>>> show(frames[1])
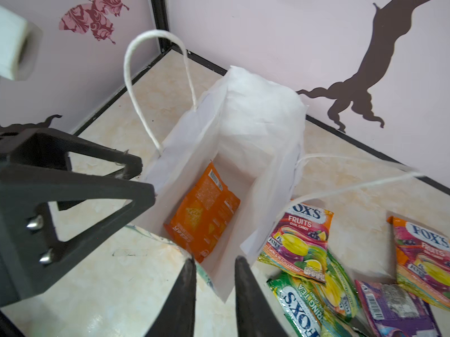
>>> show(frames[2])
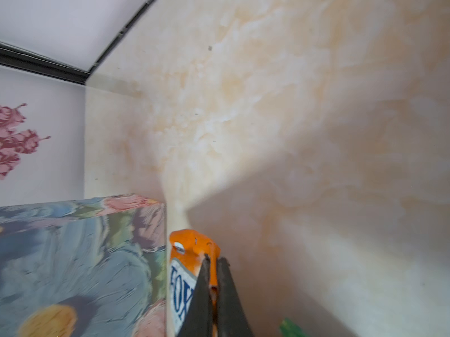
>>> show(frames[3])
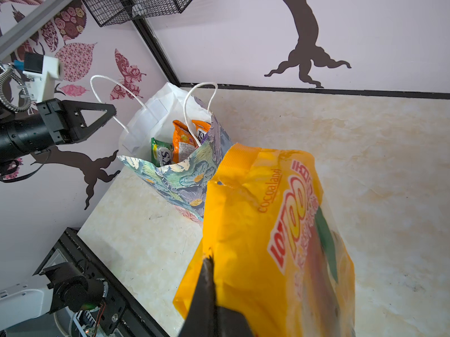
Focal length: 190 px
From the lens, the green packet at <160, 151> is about 0.402 meters away.
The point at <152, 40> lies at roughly 0.754 meters from the camera.
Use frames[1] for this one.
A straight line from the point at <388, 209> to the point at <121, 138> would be 0.684 meters long.
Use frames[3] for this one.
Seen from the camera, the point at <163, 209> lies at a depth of 0.574 meters.
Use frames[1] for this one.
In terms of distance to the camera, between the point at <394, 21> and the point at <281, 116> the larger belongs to the point at <394, 21>.
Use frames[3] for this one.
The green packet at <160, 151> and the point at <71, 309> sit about 0.380 meters from each other.
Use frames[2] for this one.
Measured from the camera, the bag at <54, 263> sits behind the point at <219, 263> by 0.059 meters.
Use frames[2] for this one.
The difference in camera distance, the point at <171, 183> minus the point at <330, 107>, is 0.112 meters.
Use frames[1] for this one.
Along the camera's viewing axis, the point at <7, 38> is 0.100 meters out.
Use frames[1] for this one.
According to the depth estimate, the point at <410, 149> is 0.538 meters from the camera.
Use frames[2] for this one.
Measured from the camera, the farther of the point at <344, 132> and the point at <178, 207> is the point at <178, 207>.
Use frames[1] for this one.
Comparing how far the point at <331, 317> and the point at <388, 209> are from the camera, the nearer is the point at <331, 317>.
